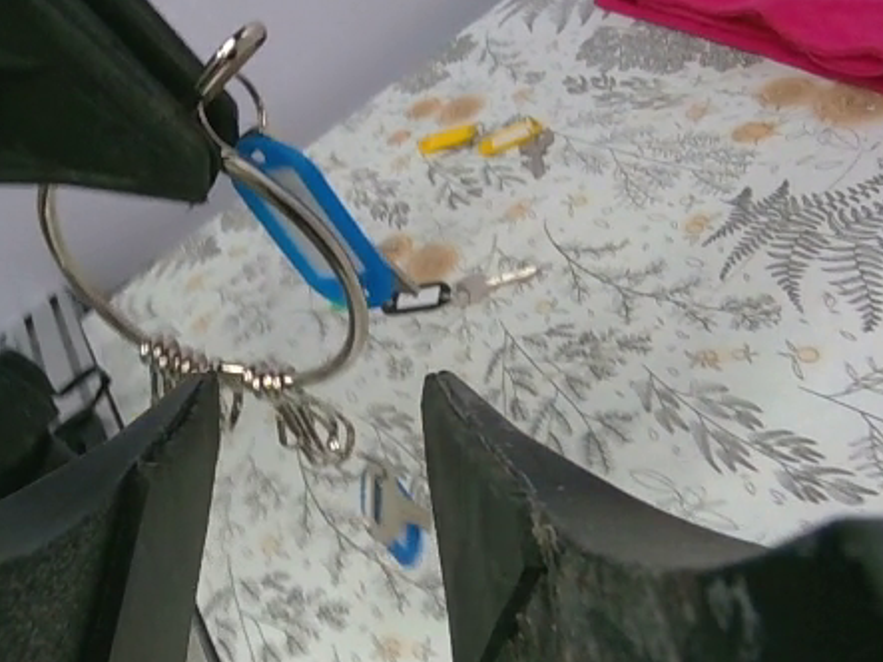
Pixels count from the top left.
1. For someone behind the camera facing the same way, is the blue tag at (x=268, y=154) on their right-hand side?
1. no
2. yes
1
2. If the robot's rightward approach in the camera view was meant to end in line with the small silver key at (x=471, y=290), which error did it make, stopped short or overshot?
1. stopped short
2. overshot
1
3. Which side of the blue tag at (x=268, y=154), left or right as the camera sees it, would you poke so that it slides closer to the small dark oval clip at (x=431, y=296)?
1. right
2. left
2
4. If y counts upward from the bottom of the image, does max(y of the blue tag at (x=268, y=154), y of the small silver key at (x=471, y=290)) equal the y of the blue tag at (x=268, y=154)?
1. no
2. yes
2
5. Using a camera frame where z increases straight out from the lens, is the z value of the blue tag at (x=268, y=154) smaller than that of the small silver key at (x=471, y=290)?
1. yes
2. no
1
